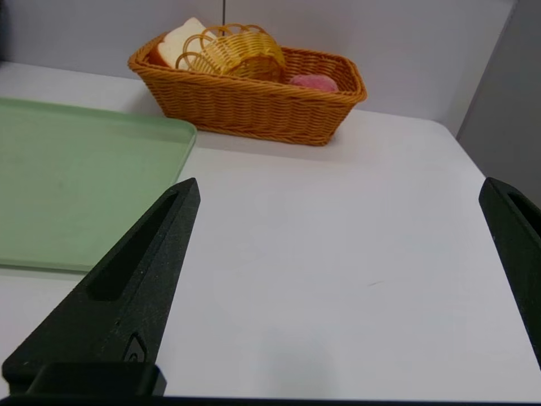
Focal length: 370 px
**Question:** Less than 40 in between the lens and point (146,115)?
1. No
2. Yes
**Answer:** 2

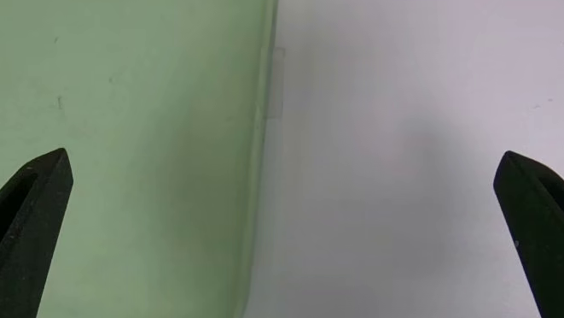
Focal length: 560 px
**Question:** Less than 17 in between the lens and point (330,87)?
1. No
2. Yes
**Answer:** 2

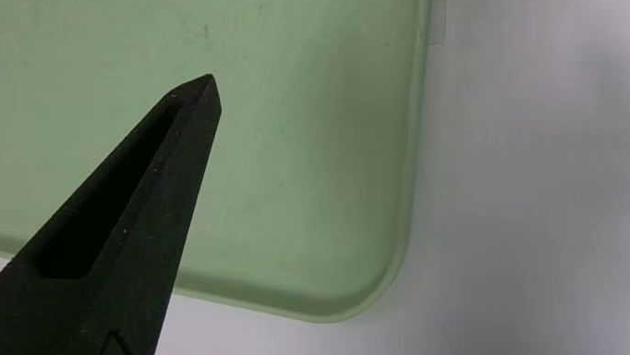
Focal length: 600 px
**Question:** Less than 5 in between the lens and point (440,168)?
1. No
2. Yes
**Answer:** 1

